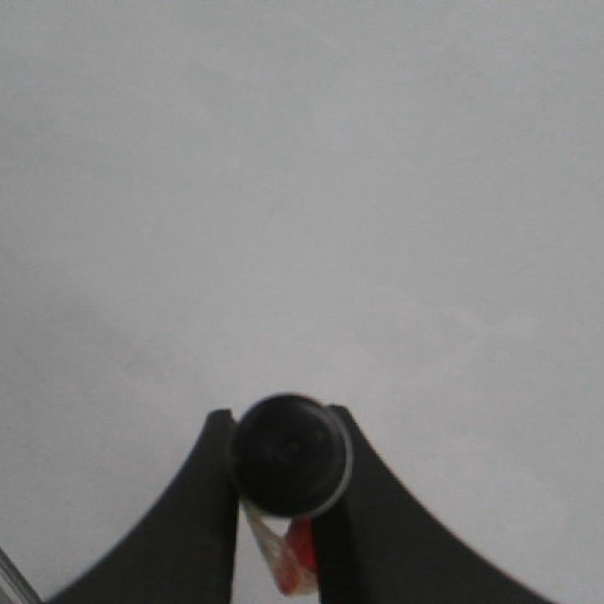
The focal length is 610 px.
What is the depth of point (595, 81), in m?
0.184
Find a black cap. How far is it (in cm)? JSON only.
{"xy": [290, 447], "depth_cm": 8.1}
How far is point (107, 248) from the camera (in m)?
0.262
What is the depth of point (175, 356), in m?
0.246
